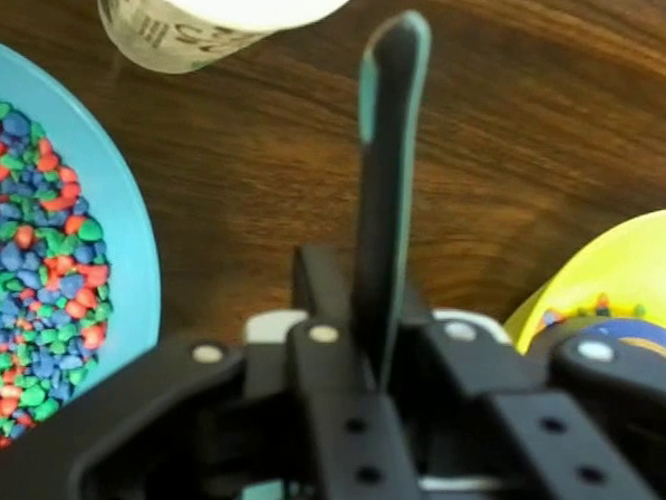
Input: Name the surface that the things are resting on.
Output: They are on a dark brown wooden surface.
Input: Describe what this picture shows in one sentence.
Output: A black gripper holds a dark, teal-edged utensil above a table with a blue bowl of colorful pebbles, a yellow container and a pale cup.
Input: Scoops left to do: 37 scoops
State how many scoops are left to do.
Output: There are 37 scoops left to do.
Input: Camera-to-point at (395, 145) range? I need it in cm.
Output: Depth: 12.7 centimetres.
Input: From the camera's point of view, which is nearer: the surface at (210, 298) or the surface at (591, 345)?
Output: The surface at (591, 345) is nearer.
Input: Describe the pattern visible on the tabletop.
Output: Streaky wood grain
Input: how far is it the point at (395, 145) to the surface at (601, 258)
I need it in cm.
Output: Just about 24.8 centimetres.
